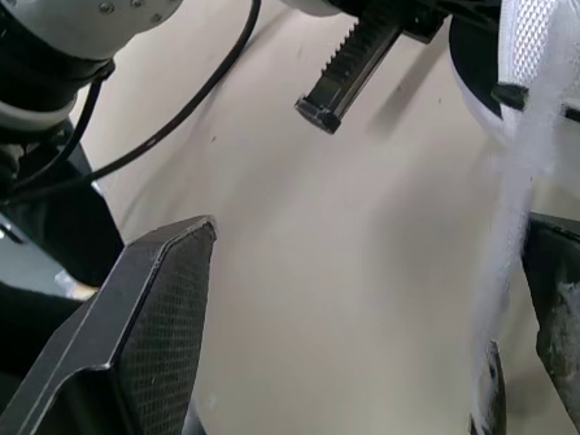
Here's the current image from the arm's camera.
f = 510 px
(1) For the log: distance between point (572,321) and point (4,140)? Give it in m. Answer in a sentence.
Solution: The distance from point (572,321) to point (4,140) is 0.249 metres.
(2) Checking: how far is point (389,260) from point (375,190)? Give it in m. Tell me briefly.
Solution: Straight-line distance, point (389,260) to point (375,190): 0.027 metres.
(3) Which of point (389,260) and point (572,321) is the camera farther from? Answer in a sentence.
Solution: Comparing point (572,321) and point (389,260), the more distant object is point (389,260).
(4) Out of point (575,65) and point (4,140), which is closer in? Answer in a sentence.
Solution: Of point (4,140) and point (575,65), the one nearer the lens is point (575,65).
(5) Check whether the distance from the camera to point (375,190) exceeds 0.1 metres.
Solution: yes
